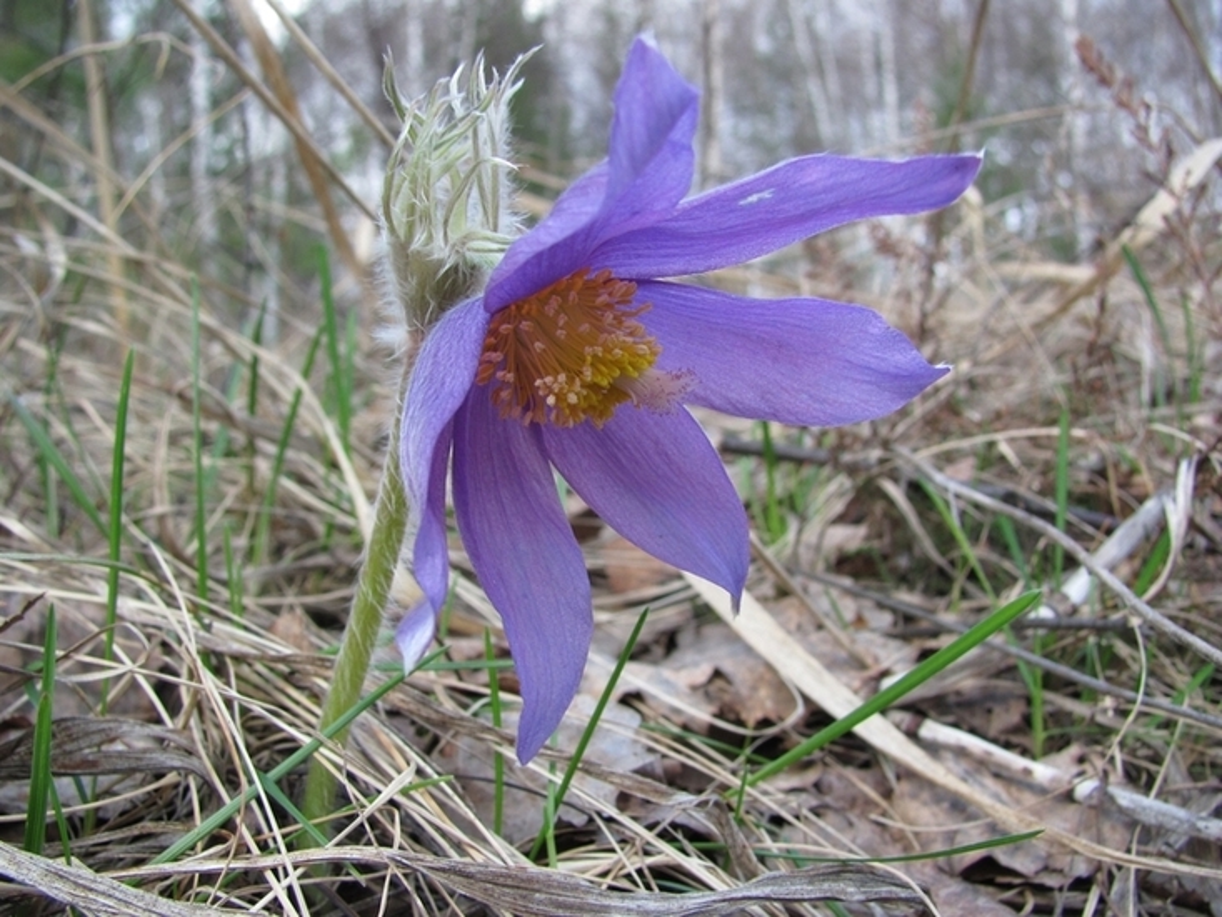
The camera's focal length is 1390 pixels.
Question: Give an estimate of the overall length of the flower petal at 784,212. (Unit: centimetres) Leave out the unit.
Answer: 3.9

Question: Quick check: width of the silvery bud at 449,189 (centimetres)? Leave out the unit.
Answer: 1.3

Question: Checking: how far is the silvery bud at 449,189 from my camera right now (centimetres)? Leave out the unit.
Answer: 14.0

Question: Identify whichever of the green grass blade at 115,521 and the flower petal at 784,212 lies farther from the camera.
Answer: green grass blade

